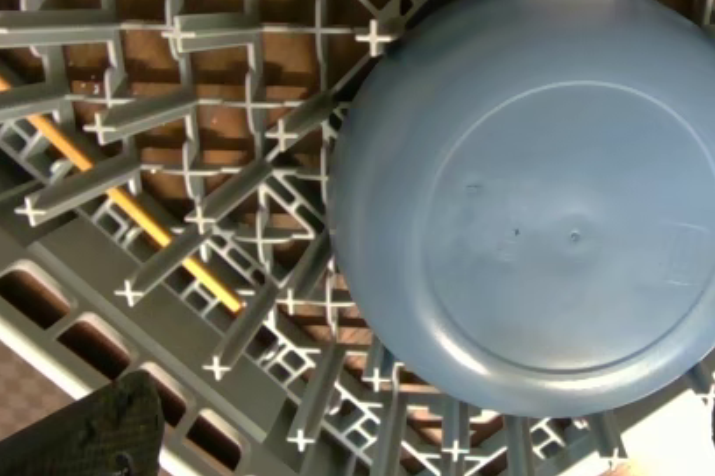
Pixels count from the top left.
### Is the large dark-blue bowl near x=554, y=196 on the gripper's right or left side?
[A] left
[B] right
B

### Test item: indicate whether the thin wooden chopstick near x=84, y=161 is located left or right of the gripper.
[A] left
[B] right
A

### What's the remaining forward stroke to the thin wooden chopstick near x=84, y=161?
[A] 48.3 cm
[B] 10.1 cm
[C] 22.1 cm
C

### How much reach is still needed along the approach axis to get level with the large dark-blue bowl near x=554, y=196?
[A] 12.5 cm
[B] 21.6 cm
A

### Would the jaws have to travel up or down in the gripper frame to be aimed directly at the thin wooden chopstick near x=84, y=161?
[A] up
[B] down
B

